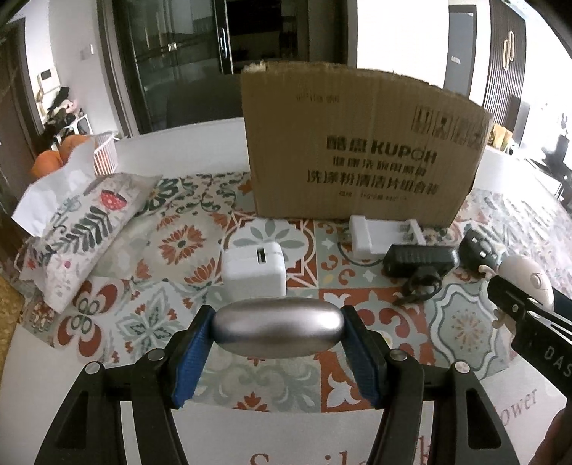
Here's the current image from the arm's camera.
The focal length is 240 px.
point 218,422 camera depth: 0.112 m
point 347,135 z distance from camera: 0.173 m
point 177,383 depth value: 0.056 m
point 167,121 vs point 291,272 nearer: point 291,272
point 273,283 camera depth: 0.158 m
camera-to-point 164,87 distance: 1.210 m
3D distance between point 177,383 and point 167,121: 0.736 m
